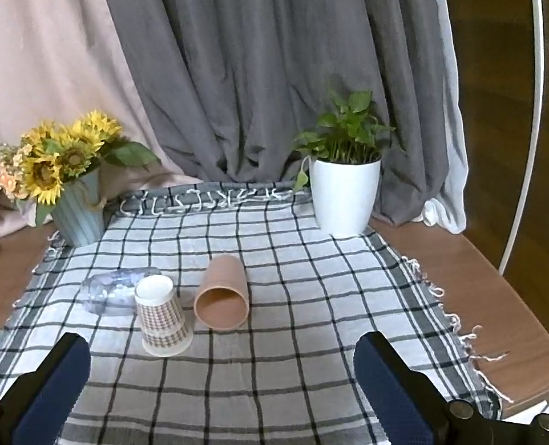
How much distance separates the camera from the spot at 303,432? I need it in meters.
Approx. 0.332 m.
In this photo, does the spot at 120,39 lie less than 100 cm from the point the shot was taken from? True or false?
True.
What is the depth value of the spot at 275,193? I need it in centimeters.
Approx. 83.3 cm.
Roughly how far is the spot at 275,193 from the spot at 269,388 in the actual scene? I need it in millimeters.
Approx. 519 mm.
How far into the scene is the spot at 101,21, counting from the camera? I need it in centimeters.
Approx. 62.2 cm.
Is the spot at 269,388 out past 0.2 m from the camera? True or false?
True.
